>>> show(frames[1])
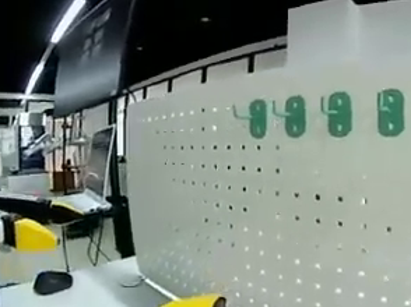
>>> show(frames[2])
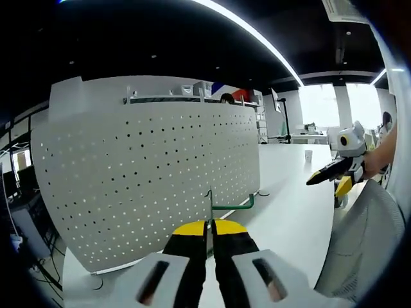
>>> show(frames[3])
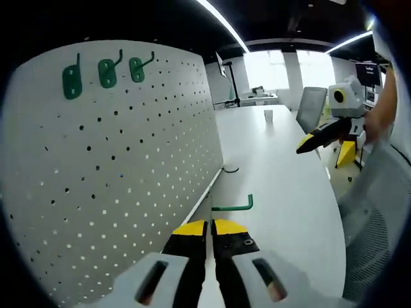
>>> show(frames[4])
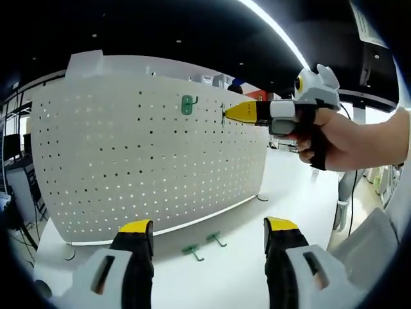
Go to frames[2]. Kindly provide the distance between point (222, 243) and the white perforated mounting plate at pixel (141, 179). 23.9 centimeters
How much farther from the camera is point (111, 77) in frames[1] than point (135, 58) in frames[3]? 62.2 centimeters
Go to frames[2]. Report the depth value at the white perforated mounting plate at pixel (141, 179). 25.8 centimeters
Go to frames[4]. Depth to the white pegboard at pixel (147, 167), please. 25.8 centimeters
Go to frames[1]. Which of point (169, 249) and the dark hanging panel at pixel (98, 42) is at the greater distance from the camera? the dark hanging panel at pixel (98, 42)
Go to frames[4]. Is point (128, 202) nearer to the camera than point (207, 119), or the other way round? point (128, 202)
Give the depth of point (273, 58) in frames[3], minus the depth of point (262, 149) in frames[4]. 357.8 centimeters
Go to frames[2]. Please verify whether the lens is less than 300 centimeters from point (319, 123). no
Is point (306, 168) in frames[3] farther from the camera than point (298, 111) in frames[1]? yes
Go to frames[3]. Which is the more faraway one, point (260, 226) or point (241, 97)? point (241, 97)
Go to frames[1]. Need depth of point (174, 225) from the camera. 49.2 centimeters
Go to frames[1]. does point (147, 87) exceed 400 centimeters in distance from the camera yes
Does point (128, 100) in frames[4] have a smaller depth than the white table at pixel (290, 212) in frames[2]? yes
